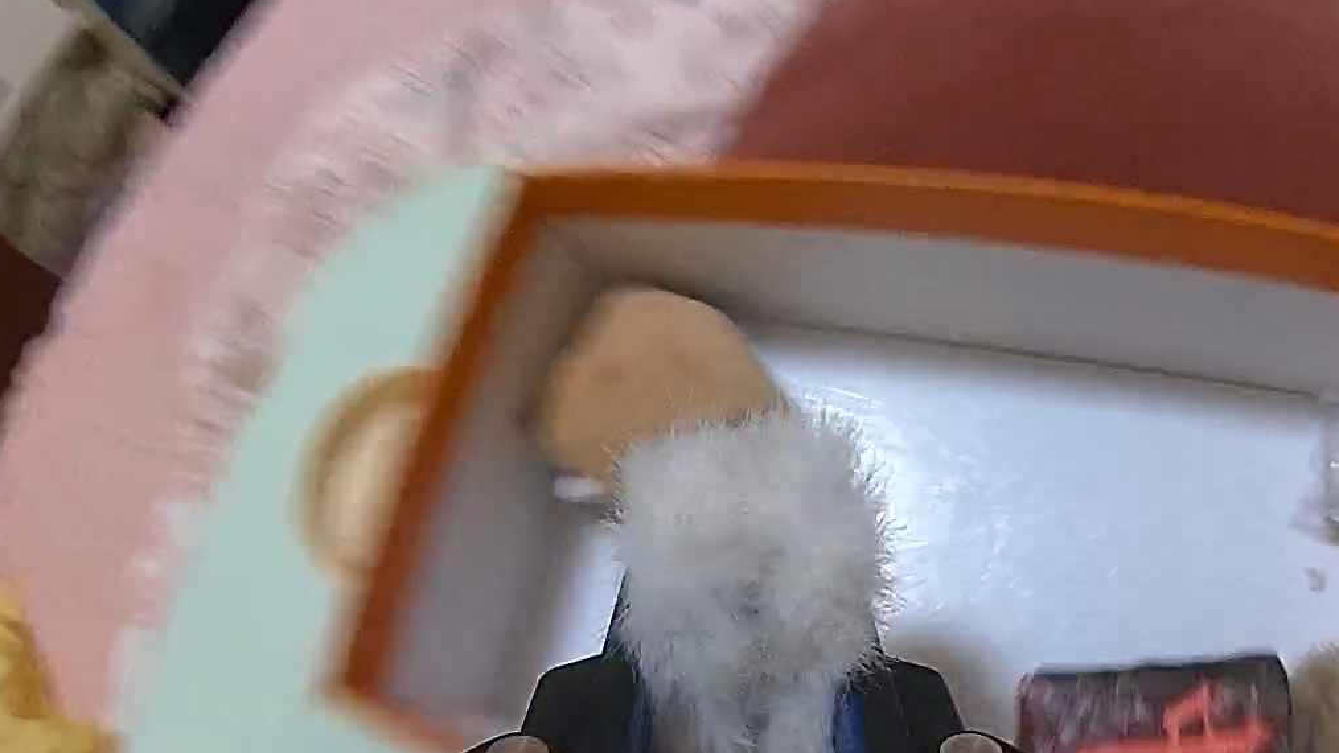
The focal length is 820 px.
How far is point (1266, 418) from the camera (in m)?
0.183
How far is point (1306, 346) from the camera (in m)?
0.163
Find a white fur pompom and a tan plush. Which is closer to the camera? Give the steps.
White fur pompom: at (740, 573), depth ~ 11.0 cm
Tan plush: at (653, 365), depth ~ 20.6 cm
Depths: 11.0 < 20.6
Answer: white fur pompom
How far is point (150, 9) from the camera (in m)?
1.180
